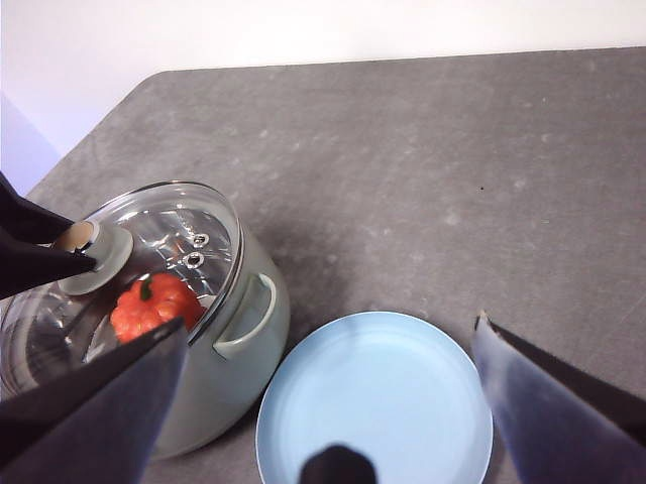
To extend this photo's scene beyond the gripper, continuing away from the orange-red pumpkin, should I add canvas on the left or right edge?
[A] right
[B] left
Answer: [A] right
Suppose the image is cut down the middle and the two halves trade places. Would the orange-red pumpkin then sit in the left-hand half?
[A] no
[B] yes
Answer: [A] no
